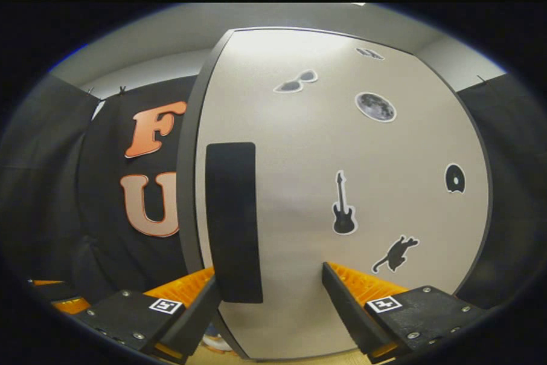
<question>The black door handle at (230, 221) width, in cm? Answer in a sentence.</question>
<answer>The estimated width of the black door handle at (230, 221) is 3.3 cm.</answer>
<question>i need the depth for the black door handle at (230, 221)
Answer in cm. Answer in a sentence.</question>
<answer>The camera sees the black door handle at (230, 221) at a depth of 12.0 cm.</answer>
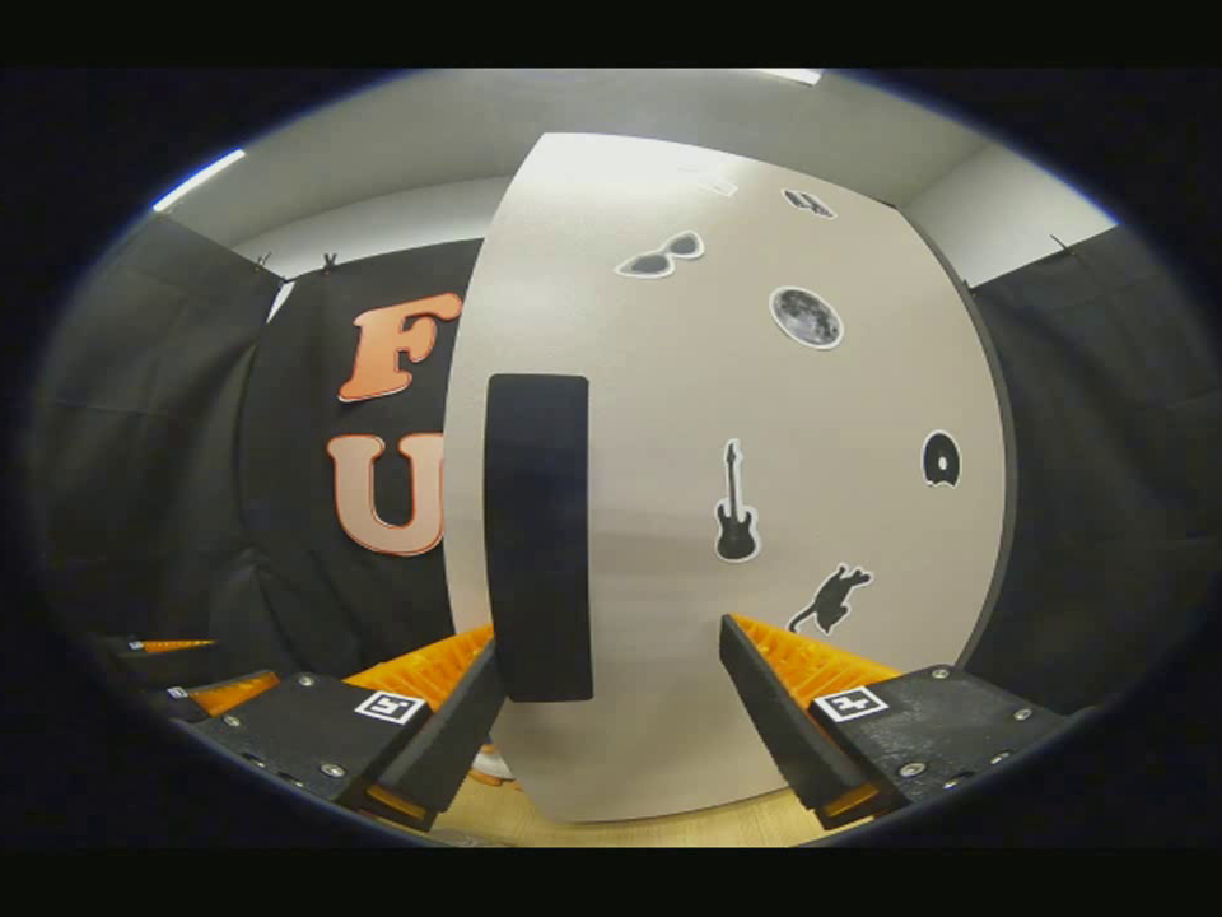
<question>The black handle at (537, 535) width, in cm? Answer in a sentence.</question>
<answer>The estimated width of the black handle at (537, 535) is 3.2 cm.</answer>
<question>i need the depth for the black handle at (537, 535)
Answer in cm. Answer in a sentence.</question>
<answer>The camera sees the black handle at (537, 535) at a depth of 12.1 cm.</answer>
